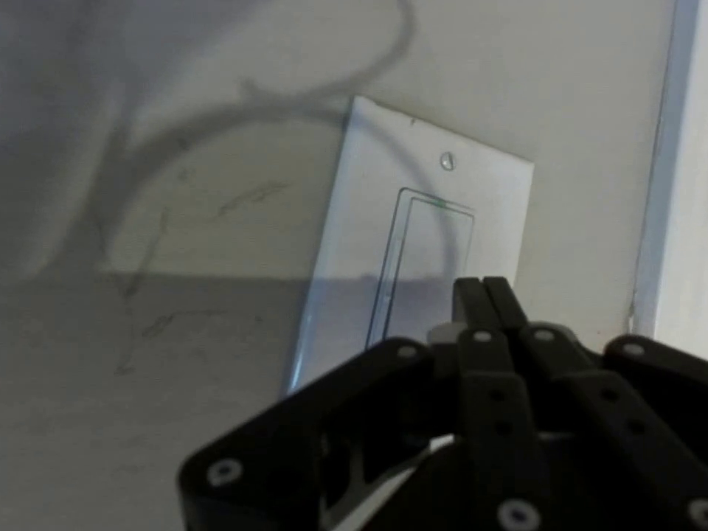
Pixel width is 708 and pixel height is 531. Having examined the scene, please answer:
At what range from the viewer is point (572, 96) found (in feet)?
0.775

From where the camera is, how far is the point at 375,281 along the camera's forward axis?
0.197 metres

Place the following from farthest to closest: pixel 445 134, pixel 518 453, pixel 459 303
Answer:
pixel 445 134, pixel 459 303, pixel 518 453

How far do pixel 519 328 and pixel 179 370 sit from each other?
0.106 metres

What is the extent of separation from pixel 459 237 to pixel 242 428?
0.441 feet

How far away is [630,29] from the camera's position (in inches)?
9.87

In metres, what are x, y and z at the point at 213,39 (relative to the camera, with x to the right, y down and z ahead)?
(-0.046, -0.074, 0.181)

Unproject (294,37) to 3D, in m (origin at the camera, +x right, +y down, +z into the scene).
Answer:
(-0.020, -0.079, 0.191)

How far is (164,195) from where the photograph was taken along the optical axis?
0.573 ft

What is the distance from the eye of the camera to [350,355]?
0.629 feet

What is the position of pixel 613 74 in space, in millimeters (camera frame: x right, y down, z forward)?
(121, -89, 246)

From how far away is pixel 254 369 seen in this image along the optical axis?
183mm

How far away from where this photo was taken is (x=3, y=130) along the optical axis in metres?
0.160

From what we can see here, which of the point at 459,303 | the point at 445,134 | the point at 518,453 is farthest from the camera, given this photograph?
the point at 445,134

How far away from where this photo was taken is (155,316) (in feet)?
0.568

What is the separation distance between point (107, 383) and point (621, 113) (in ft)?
0.788

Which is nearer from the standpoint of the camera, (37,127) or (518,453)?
(518,453)

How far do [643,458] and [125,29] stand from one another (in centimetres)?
17.9

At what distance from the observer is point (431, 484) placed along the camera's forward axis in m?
0.085

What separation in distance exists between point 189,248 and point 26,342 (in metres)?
0.052

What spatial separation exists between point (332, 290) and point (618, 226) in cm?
14.4
